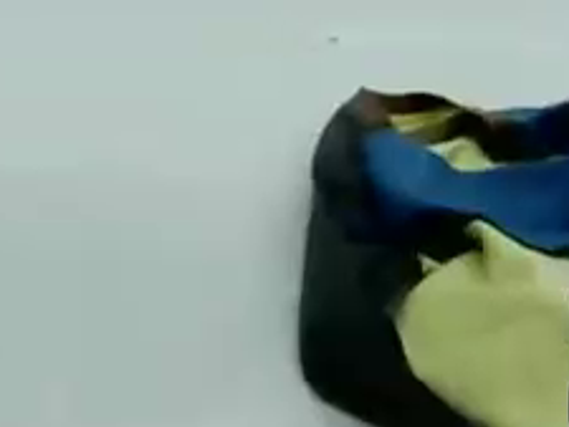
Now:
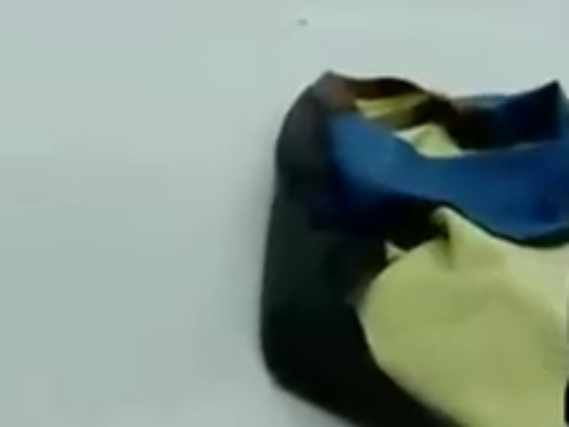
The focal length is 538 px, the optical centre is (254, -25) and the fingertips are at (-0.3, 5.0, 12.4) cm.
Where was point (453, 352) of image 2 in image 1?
[488, 362]
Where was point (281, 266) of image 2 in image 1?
[319, 280]
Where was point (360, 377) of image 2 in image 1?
[400, 389]
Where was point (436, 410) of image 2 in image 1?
[473, 419]
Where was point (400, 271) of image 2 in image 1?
[436, 283]
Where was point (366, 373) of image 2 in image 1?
[406, 384]
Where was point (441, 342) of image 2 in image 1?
[476, 352]
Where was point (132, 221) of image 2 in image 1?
[168, 236]
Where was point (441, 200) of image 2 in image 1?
[474, 213]
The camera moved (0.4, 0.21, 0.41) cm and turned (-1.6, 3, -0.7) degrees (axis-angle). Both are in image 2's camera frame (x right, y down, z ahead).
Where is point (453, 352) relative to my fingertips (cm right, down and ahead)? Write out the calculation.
In image 1: (488, 362)
Lens distortion: too large to triangulate
Estimated depth ≈ 16.3 cm
Right of the camera ≈ 7.9 cm
Down from the camera ≈ 15.0 cm
From the fingertips = (right, down, depth) - fingertips = (7.9, 15.0, 16.3) - (-0.3, 5.0, 12.4) = (8.2, 10.0, 3.9) cm
Between the fingers? no
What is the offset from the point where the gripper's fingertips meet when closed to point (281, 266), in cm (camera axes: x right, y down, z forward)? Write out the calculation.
In image 1: (319, 280)
Lens distortion: too large to triangulate
Estimated depth ≈ 21.6 cm
Right of the camera ≈ 1.2 cm
Down from the camera ≈ 13.1 cm
From the fingertips = (right, down, depth) - fingertips = (1.2, 13.1, 21.6) - (-0.3, 5.0, 12.4) = (1.5, 8.1, 9.2) cm
Between the fingers? no
